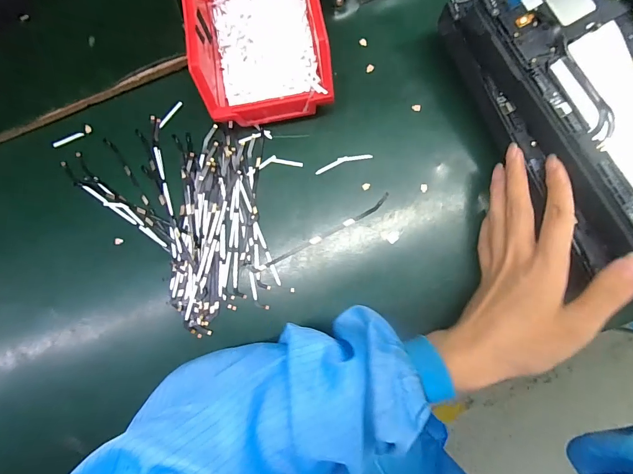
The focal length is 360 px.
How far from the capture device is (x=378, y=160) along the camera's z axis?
325mm

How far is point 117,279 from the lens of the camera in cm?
81.3

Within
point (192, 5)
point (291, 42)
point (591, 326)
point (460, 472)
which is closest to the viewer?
point (591, 326)

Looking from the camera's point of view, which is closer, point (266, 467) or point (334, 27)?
point (266, 467)

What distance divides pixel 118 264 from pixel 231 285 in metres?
0.589

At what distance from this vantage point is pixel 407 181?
0.321m

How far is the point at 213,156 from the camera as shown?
33.5 cm

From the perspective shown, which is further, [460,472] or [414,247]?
[460,472]

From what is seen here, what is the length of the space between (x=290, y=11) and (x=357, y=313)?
0.843ft

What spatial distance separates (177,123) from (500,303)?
316 millimetres

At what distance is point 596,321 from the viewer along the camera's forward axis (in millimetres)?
214

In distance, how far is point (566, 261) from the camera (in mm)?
233

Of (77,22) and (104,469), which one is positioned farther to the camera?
(77,22)

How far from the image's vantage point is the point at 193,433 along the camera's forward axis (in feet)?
0.704

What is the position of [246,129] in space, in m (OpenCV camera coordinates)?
(-0.065, -0.101, 0.335)

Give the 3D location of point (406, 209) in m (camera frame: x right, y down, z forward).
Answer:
(0.080, -0.025, 0.317)

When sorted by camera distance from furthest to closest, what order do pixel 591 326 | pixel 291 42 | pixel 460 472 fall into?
pixel 460 472
pixel 291 42
pixel 591 326

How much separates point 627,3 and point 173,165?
0.370 m

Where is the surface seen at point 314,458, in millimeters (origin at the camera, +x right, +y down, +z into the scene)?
(-1, 137, 221)

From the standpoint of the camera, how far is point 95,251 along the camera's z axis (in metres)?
0.735

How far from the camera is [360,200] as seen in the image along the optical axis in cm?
32.3

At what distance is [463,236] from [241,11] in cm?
27.1

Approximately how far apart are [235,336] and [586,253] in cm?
28.4
